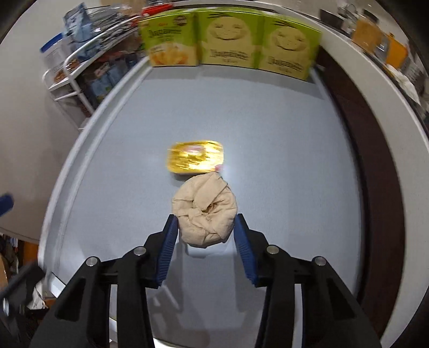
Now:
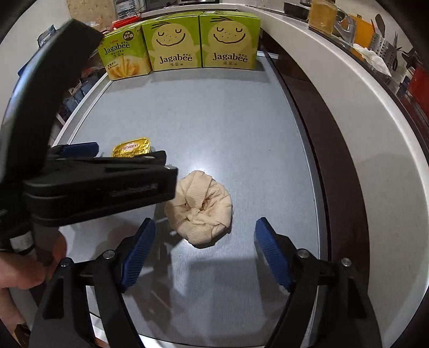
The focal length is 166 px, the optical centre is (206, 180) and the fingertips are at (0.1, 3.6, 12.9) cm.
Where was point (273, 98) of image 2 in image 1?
[323, 115]
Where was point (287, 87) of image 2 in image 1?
[339, 106]
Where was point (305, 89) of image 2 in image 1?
[357, 112]
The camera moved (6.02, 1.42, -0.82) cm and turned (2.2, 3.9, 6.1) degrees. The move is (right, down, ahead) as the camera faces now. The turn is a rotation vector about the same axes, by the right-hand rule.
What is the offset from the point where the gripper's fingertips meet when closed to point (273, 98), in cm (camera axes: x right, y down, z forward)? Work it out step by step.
Same point in image 1: (323, 115)
Lens distortion: too large to triangulate
Estimated depth ≈ 21.6 cm
Right of the camera ≈ 10.2 cm
Down from the camera ≈ -12.5 cm
Offset = (right, down, depth) - fingertips = (10.2, -12.5, 21.6) - (0.1, 3.6, 12.9) = (10.1, -16.1, 8.7) cm
Between the fingers? no
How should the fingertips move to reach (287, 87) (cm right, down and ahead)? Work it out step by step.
Same point in image 1: (339, 106)
Lens distortion: too large to triangulate
Estimated depth ≈ 22.5 cm
Right of the camera ≈ 13.8 cm
Down from the camera ≈ -15.8 cm
Offset = (right, down, depth) - fingertips = (13.8, -15.8, 22.5) - (0.1, 3.6, 12.9) = (13.7, -19.4, 9.6) cm
Between the fingers? no
